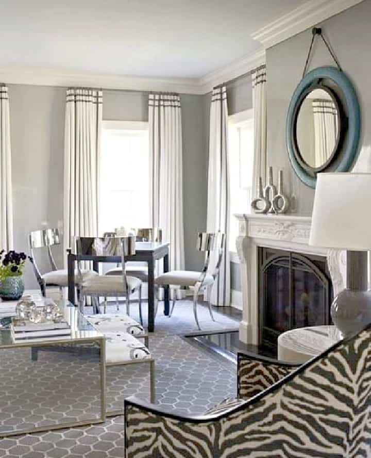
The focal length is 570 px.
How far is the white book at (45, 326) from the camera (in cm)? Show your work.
Endpoints: (12, 328), (68, 323)
True span ≈ 32.0 cm
Span in pixels = √((68 - 12)² + (328 - 323)²) = 56 px
Distance = focal length × true span / span in pixels = 570 × 32.0 / 56 = 325.7 cm
